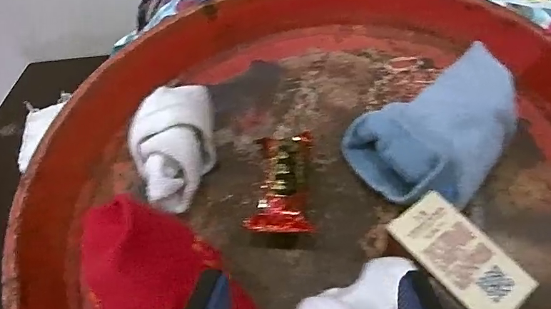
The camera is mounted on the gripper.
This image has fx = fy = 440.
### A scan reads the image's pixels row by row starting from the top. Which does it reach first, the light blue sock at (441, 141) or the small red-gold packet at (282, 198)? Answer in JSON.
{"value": "the light blue sock"}

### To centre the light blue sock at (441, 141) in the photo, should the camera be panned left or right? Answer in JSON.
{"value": "right"}

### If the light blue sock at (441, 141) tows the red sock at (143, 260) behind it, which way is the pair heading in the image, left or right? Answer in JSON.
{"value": "right"}

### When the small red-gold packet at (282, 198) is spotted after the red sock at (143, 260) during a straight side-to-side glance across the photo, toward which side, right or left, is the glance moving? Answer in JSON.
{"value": "right"}

